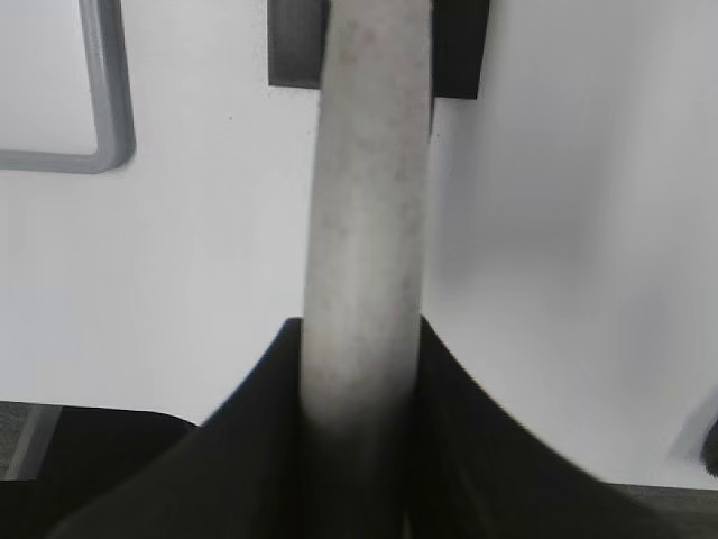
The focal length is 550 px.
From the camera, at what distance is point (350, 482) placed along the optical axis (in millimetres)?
90

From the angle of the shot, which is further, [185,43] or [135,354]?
[135,354]

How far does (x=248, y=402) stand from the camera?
8.7 cm

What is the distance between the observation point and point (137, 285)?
9.61 inches

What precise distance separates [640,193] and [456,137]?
7.7 cm

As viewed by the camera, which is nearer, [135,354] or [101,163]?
[101,163]

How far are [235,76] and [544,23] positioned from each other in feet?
0.37

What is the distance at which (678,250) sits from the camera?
230 millimetres

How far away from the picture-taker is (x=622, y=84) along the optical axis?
203 millimetres

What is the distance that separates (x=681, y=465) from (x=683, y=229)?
13.2 centimetres

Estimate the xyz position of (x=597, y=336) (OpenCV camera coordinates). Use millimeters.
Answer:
(106, 39, 249)

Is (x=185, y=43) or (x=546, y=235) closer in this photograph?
(x=185, y=43)

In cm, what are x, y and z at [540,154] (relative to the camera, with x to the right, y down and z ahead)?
(7.0, -3.7, 21.5)

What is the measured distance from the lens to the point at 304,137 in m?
0.21

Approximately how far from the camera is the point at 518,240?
23.0 cm

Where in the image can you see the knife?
(368, 203)

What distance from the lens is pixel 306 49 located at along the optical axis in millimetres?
199
